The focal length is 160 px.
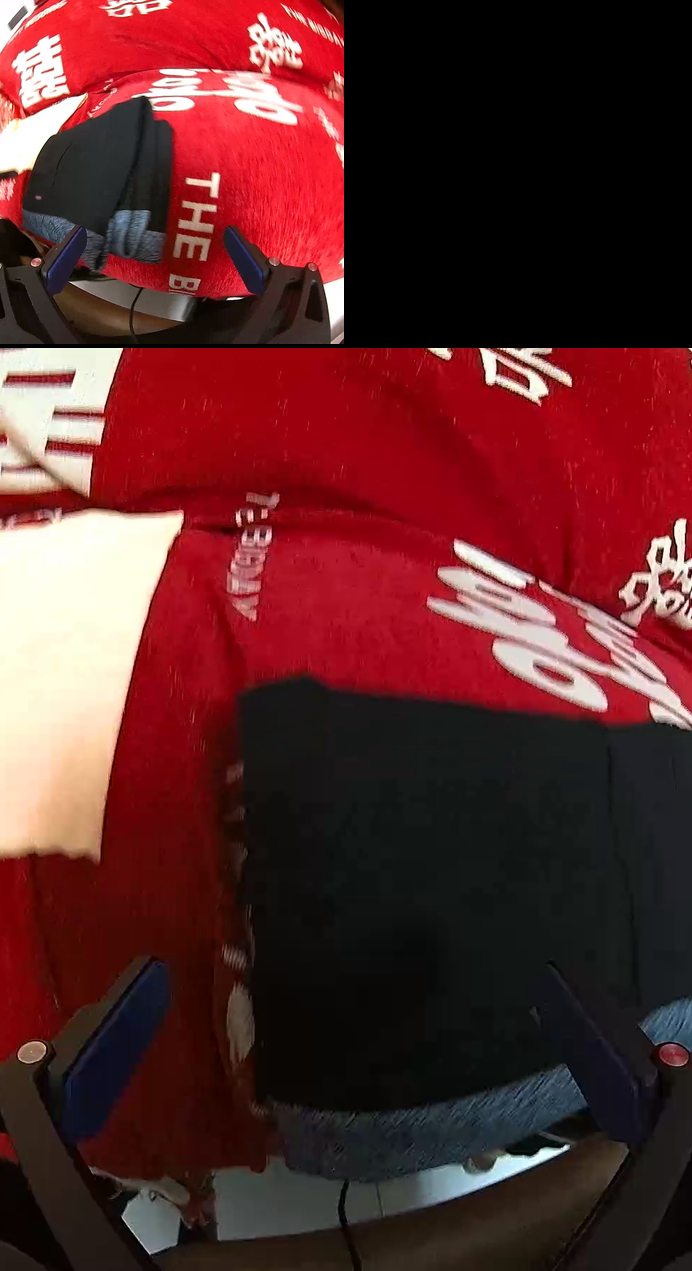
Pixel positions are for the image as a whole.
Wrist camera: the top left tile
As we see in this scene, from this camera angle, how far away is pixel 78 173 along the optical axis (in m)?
0.173

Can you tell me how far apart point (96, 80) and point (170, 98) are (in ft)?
0.949

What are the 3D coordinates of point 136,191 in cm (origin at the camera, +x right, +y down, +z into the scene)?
(-3.5, 1.9, 15.7)

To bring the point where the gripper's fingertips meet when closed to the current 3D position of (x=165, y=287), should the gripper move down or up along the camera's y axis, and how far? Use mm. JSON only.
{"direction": "down", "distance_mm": 105}

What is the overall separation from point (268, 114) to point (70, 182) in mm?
299

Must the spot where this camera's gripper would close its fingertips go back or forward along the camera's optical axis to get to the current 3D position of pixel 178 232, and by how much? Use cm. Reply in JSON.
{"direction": "forward", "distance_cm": 4.2}

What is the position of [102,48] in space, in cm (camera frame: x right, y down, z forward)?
(-17.7, -34.2, 32.5)

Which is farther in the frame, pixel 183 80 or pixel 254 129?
pixel 183 80

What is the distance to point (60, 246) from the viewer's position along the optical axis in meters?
0.070

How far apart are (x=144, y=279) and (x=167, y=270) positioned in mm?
40

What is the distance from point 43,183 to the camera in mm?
180

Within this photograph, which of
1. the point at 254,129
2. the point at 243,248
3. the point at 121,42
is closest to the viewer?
the point at 243,248

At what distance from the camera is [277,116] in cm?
21.1

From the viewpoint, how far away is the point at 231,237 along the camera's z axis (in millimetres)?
98

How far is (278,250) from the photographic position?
13.4 centimetres

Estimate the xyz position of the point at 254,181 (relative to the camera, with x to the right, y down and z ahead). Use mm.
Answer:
(95, 10, 173)

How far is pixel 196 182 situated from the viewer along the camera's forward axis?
186mm

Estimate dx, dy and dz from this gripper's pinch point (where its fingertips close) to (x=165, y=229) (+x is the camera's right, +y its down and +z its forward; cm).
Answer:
(0.6, 1.6, 2.9)

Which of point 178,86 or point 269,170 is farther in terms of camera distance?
point 178,86

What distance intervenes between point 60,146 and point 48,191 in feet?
0.249

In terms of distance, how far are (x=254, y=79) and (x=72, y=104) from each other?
0.521 m

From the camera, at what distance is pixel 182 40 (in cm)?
31.6

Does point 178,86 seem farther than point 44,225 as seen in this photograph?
Yes

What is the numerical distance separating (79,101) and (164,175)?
43.0 cm

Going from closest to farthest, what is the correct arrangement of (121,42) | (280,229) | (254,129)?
(280,229) < (254,129) < (121,42)

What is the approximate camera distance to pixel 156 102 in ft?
0.933

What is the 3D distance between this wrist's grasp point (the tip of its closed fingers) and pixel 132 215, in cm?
3.0
